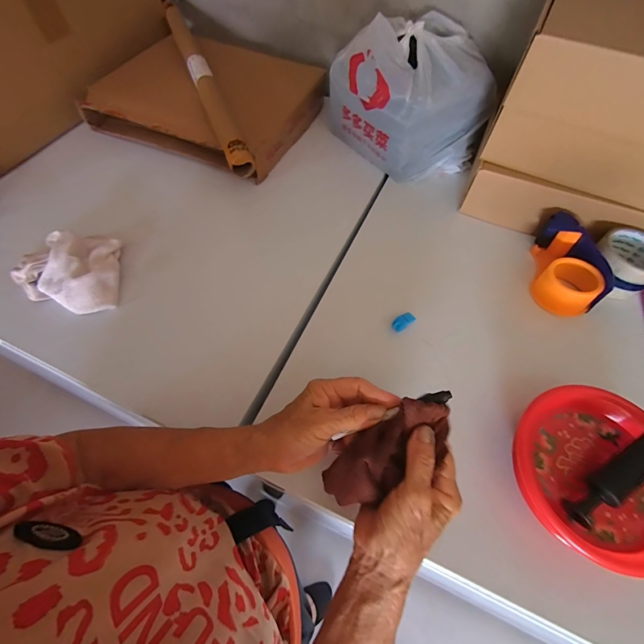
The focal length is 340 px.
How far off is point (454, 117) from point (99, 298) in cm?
61.1

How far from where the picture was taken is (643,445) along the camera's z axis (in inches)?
12.77

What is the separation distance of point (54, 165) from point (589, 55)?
81.8cm

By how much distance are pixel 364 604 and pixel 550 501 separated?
0.22 meters

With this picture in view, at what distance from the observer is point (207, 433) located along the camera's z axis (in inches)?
12.17

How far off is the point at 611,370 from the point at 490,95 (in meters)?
0.49

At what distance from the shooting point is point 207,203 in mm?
571

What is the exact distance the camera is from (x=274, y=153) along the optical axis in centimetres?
60.2

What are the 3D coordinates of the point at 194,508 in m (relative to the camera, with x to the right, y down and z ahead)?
(-0.123, 0.180, 0.324)

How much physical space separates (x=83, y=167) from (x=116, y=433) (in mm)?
531

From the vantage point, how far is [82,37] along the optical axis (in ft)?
2.00

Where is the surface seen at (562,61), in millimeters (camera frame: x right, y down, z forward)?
(284, -307, 396)

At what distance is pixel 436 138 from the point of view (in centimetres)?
56.9

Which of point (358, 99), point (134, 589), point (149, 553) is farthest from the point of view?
point (358, 99)

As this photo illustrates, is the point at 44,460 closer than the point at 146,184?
Yes

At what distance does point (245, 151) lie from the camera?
0.49 metres

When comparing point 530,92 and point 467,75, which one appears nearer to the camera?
point 530,92

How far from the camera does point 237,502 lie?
431 millimetres

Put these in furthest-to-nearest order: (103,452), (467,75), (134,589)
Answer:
1. (467,75)
2. (103,452)
3. (134,589)

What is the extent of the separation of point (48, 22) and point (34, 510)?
0.76 meters

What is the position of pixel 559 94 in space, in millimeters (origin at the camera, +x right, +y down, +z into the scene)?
(296, -284, 418)

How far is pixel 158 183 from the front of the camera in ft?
1.91

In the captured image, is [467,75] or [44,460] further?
[467,75]
